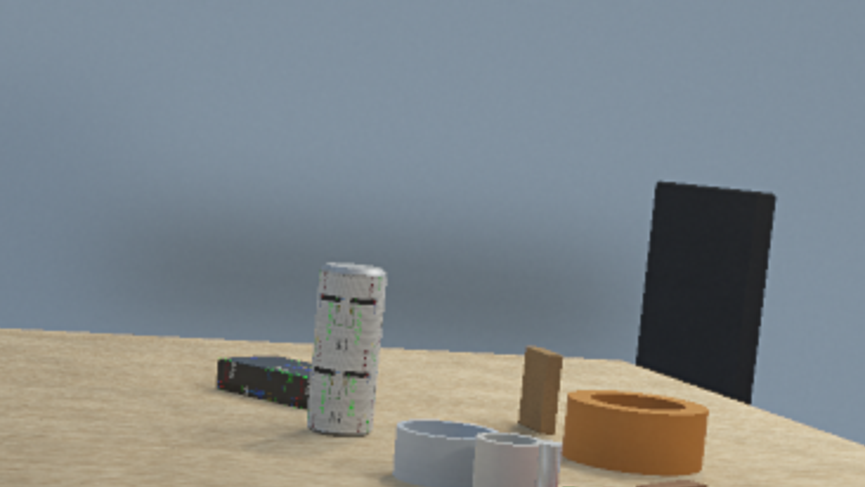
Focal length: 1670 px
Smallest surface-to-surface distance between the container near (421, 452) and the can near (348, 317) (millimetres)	108
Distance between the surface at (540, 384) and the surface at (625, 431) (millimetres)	162
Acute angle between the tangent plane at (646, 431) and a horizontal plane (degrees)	90
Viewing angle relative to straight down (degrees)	87
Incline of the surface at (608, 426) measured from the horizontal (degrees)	90
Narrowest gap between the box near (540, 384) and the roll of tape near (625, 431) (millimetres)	51
